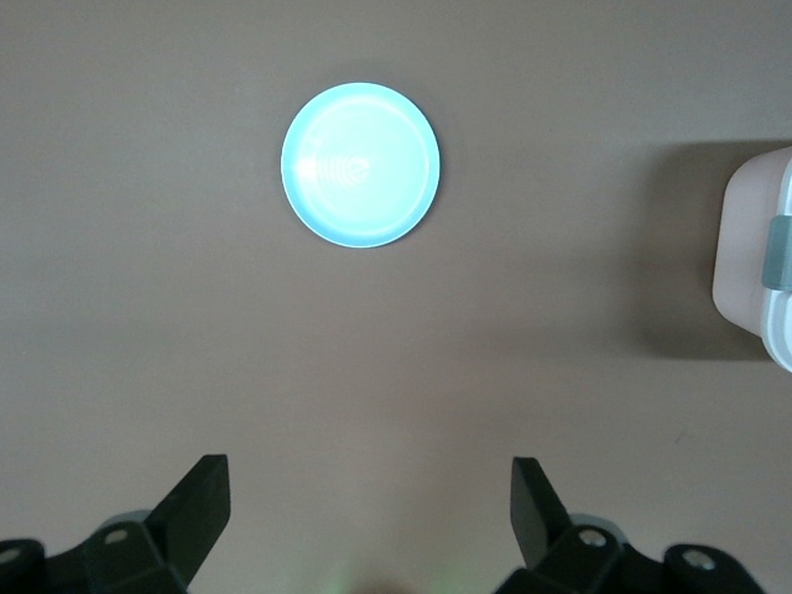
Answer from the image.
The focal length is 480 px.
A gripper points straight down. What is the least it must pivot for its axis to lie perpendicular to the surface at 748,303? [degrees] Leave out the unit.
80

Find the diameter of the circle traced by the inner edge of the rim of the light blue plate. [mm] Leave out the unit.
169

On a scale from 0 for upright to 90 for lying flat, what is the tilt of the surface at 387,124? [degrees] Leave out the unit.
87

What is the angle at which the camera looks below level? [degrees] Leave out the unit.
78

